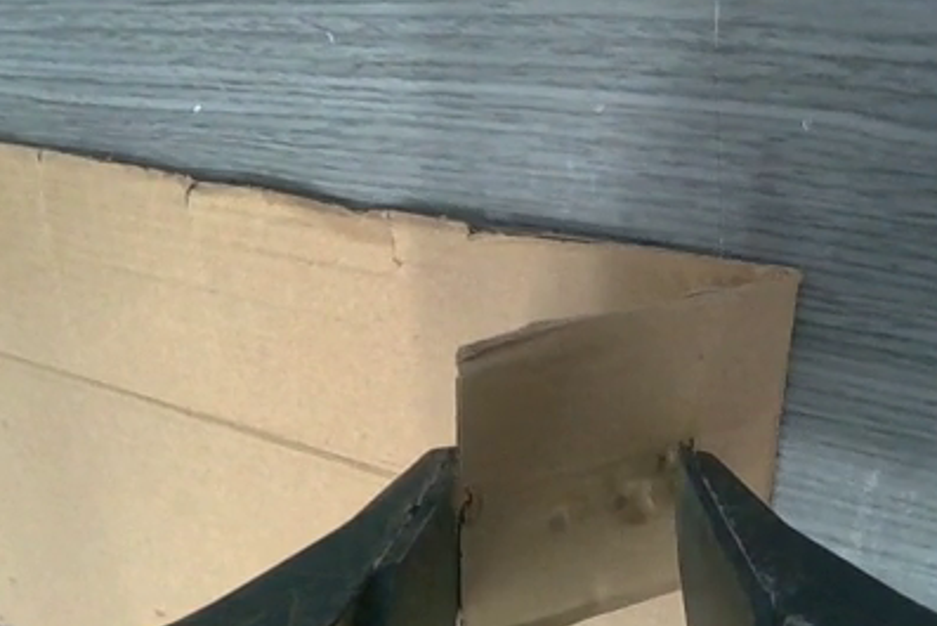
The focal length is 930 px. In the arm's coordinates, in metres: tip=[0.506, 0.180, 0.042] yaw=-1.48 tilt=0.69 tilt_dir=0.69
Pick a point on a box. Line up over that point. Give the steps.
Box: pixel (126, 381)
Spot straight below the gripper: (563, 461)
Error right in the picture ~ -0.135 m
Error up in the picture ~ -0.016 m (measured in the arm's xy plane; from this camera angle, the point appears above the landing spot)
Picture right, in the arm's axes = (cos(yaw), sin(yaw)) = (cos(-1.48), sin(-1.48)) = (0.091, -0.996)
Picture up, in the arm's axes = (-sin(yaw), cos(yaw)) = (0.996, 0.091)
Move = error right * picture right + error up * picture up = -0.135 * (0.091, -0.996) + (-0.016) * (0.996, 0.091) = (-0.028, 0.133) m
Target = tip + move = (0.506, 0.180) + (-0.028, 0.133) = (0.478, 0.313) m
Length of the move = sqrt((-0.028)**2 + 0.133**2) = 0.136 m
Lined up already (within 0.02 m)? 0.136 >= 0.02, so no
